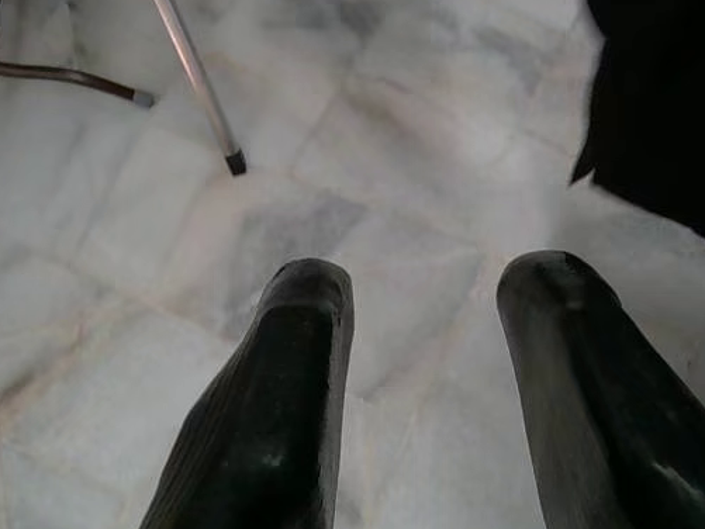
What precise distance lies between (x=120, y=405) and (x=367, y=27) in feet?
2.183

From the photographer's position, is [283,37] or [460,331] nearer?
[460,331]

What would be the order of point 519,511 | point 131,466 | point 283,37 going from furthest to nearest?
point 283,37 > point 131,466 > point 519,511

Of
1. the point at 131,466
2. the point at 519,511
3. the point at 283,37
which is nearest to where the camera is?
the point at 519,511

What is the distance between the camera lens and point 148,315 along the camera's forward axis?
2.639 feet

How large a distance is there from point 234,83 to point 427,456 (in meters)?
0.630

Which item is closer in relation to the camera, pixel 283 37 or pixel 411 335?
pixel 411 335

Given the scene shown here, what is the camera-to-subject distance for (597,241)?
0.719 m

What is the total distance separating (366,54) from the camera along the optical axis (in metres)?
0.886

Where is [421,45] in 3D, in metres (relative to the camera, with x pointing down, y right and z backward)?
(-0.339, 0.108, -0.872)

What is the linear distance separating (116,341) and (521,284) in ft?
2.616

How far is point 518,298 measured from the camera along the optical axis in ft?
0.296

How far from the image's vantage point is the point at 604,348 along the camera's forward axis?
0.216 ft

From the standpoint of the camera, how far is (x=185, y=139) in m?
0.891

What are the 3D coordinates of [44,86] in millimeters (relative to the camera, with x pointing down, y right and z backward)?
(-300, -516, -984)

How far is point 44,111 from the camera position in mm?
964

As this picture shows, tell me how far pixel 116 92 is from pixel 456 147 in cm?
52.7

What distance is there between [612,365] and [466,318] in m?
0.666

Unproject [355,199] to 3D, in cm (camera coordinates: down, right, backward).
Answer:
(-9.1, 0.5, -80.3)

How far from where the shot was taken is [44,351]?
818mm

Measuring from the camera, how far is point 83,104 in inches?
37.54

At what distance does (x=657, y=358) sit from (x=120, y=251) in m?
0.866

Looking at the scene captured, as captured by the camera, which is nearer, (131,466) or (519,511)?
(519,511)
